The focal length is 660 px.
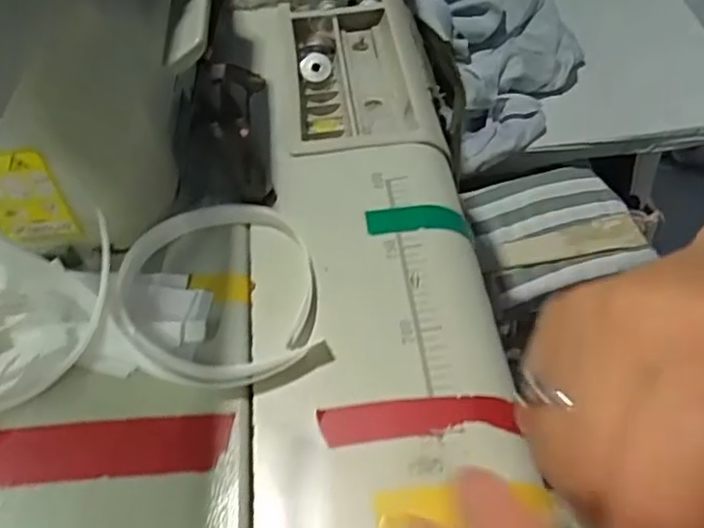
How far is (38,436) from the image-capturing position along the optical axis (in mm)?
278

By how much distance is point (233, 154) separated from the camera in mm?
372

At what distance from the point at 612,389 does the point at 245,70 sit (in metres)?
0.345

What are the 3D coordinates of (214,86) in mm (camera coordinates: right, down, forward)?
(-86, -111, 412)

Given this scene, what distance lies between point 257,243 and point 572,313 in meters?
0.199

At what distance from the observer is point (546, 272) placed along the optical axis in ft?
2.357

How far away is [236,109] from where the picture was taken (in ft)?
1.307

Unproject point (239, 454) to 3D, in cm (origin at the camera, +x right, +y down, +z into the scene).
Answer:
(-4.6, 7.7, 26.7)

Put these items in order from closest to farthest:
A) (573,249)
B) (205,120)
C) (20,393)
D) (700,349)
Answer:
(700,349) → (20,393) → (205,120) → (573,249)

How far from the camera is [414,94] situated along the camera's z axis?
0.420 m

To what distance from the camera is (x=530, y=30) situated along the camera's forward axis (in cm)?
95.7

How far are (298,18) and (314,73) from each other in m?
0.056

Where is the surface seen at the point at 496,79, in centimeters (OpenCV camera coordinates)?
(20.1, -25.6, 91.3)

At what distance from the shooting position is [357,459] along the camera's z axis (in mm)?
264

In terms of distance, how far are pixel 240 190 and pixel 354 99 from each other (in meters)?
0.113

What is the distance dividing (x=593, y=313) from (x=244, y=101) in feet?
0.951

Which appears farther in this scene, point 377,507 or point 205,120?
point 205,120

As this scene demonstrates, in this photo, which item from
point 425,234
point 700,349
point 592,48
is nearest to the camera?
point 700,349

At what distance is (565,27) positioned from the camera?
987 mm

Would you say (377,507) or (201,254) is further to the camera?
(201,254)

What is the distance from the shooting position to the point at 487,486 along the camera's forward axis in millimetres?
151

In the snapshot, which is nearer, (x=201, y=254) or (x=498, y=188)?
(x=201, y=254)

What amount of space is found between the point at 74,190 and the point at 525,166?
0.697m
